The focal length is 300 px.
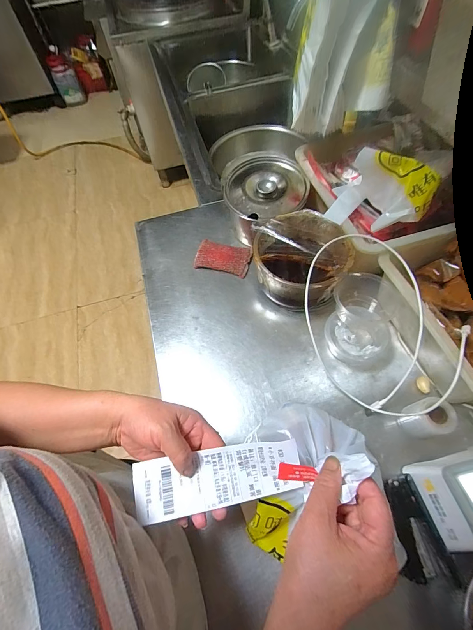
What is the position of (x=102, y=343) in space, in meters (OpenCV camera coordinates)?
(-0.661, 0.141, 1.460)

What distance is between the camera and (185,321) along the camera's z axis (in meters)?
0.588

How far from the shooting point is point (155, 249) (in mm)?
684

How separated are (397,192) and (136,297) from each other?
136.0 cm

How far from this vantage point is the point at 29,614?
169 mm

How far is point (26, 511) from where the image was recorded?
0.197 metres

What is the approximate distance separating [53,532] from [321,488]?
195 millimetres

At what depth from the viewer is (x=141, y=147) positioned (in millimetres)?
2205

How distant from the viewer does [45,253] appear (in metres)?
1.760

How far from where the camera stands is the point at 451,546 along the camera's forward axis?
14.51 inches

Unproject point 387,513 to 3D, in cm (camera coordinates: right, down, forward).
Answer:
(11.4, 15.0, 22.4)

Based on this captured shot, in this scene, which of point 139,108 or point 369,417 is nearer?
point 369,417

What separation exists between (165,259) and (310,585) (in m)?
0.599

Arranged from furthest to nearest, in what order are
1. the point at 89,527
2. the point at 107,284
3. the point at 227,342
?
the point at 107,284 > the point at 227,342 > the point at 89,527

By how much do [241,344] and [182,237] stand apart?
1.010 feet

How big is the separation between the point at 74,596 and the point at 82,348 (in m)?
1.436

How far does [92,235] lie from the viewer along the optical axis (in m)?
1.828

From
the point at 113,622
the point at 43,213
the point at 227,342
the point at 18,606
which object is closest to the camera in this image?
the point at 18,606

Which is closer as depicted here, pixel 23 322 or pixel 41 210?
pixel 23 322

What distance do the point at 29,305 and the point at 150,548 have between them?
1683 millimetres

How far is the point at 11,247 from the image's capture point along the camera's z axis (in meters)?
1.806

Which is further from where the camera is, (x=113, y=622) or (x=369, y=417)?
(x=369, y=417)

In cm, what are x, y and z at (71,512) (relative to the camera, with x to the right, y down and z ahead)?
(-12.1, 14.5, 21.7)
